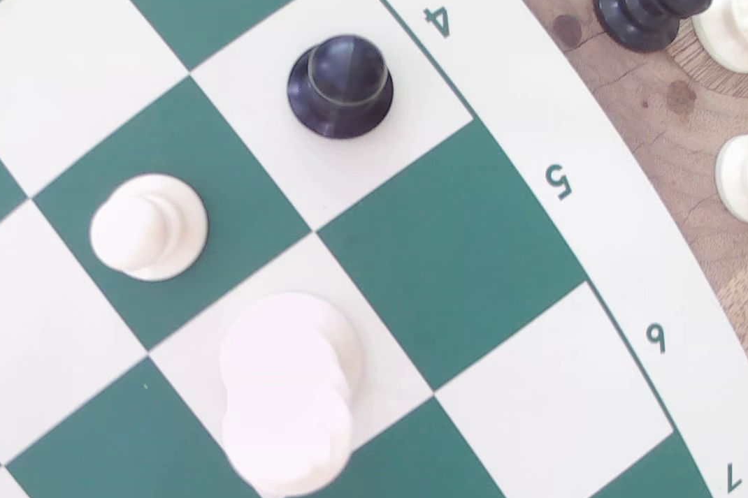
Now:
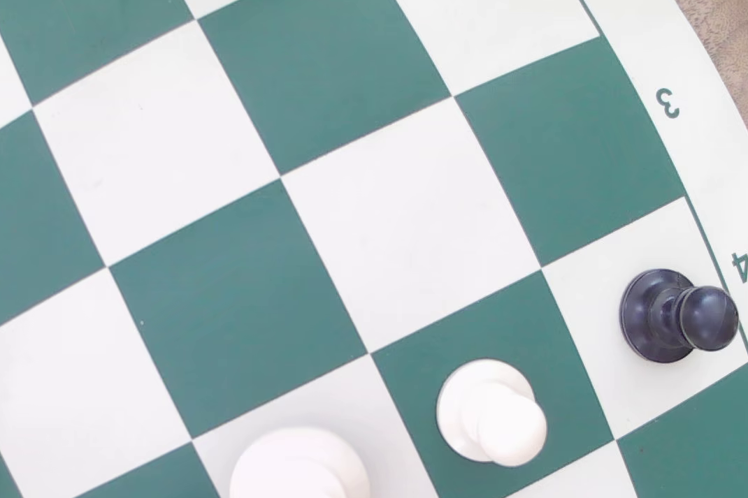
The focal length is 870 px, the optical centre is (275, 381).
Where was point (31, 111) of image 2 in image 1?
out of view
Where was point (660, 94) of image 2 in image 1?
out of view
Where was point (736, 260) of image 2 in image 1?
[430, 15]
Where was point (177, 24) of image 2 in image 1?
out of view
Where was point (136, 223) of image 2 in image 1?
out of view
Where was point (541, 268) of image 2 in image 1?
[189, 73]
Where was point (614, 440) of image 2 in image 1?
[313, 232]
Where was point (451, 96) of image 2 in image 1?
out of view
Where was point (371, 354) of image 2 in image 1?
[32, 199]
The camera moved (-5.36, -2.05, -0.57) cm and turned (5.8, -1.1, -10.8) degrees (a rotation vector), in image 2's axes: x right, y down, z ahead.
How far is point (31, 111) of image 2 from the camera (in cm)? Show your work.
Match in image 1: out of view, so can't triangulate
Depth ≈ 16.0 cm
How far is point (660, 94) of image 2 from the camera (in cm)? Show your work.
Match in image 1: out of view, so can't triangulate
Depth ≈ 15.1 cm
